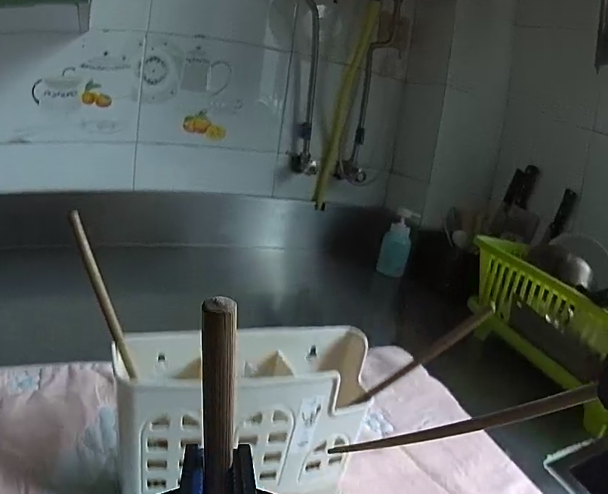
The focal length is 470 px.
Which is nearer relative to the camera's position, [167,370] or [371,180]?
[167,370]

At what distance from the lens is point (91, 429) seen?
38.7 centimetres

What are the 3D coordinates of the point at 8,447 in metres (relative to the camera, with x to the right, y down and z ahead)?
(-0.266, 0.175, 0.331)

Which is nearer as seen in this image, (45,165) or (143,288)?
(143,288)

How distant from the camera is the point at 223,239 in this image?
1.090 meters

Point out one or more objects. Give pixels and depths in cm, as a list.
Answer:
- brown chopstick (217, 395): 10.0 cm
- cream utensil holder (269, 425): 29.7 cm
- green dish rack (569, 327): 65.3 cm

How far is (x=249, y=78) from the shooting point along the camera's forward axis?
1.019m

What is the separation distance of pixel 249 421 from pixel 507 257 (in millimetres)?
643

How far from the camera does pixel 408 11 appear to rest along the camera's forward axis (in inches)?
43.47

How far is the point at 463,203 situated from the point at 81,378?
3.337 feet

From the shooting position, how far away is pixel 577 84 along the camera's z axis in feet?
3.084

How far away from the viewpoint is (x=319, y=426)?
0.322 meters

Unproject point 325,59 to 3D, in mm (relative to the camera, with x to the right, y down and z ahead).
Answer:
(67, -458, 1072)

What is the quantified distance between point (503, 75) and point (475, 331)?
700 millimetres

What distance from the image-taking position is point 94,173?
0.933 meters

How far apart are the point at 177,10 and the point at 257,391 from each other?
90.3 centimetres

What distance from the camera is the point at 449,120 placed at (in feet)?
3.549

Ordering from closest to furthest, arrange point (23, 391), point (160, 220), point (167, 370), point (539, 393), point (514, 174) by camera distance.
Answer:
1. point (167, 370)
2. point (23, 391)
3. point (539, 393)
4. point (160, 220)
5. point (514, 174)
